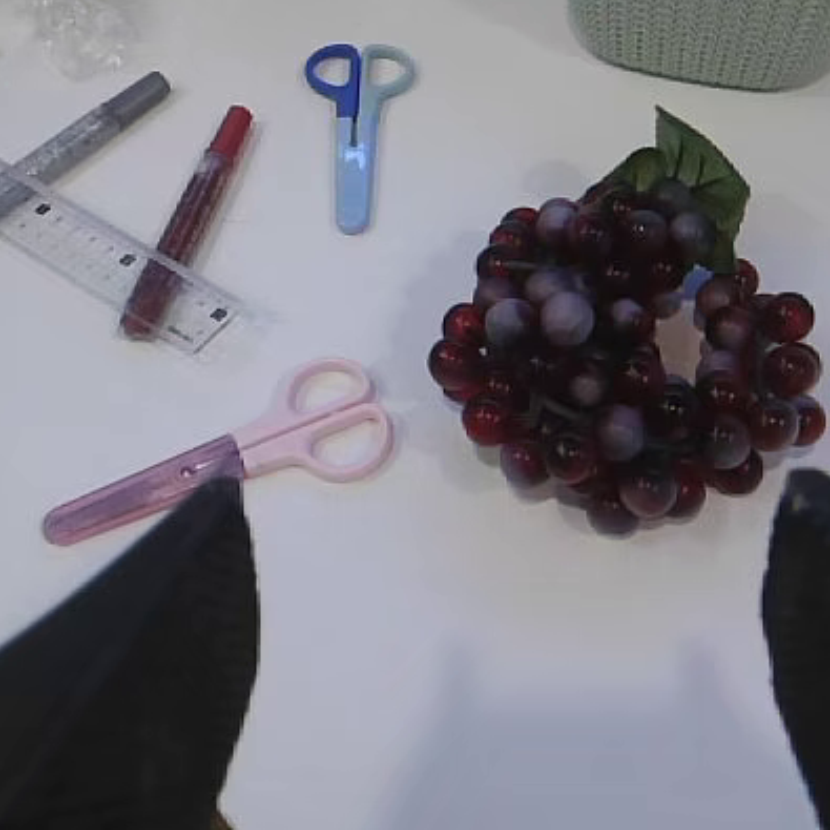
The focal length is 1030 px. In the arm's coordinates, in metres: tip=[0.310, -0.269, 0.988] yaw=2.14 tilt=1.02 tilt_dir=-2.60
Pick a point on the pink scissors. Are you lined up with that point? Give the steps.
Pink scissors: at (286, 436)
Spot straight below the gripper: (474, 795)
Offset right in the image ≈ -0.069 m
Offset up in the image ≈ 0.122 m
Image right, in the arm's axes = (cos(yaw), sin(yaw)) = (cos(2.14), sin(2.14)) = (-0.539, 0.842)
Image up, in the arm's axes = (-sin(yaw), cos(yaw)) = (-0.842, -0.539)
Move = offset right * image right + offset up * image up = -0.069 * (-0.539, 0.842) + 0.122 * (-0.842, -0.539) = (-0.066, -0.124) m
Target = tip + move = (0.310, -0.269) + (-0.066, -0.124) = (0.244, -0.393) m
Length of the move = sqrt((-0.066)^2 + (-0.124)^2) = 0.140 m
Lined up (within 0.02 m)? 0.140 >= 0.02, so no
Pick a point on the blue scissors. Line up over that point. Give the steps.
Blue scissors: at (360, 95)
Spot straight below the gripper: (474, 795)
Offset right in the image ≈ -0.054 m
Offset up in the image ≈ 0.310 m
Image right, in the arm's axes = (cos(yaw), sin(yaw)) = (cos(2.14), sin(2.14)) = (-0.539, 0.842)
Image up, in the arm's axes = (-sin(yaw), cos(yaw)) = (-0.842, -0.539)
Move = offset right * image right + offset up * image up = -0.054 * (-0.539, 0.842) + 0.310 * (-0.842, -0.539) = (-0.232, -0.213) m
Target = tip + move = (0.310, -0.269) + (-0.232, -0.213) = (0.078, -0.482) m
Length of the move = sqrt((-0.232)^2 + (-0.213)^2) = 0.315 m
Lined up to begin with (within 0.02 m)? 0.315 >= 0.02, so no
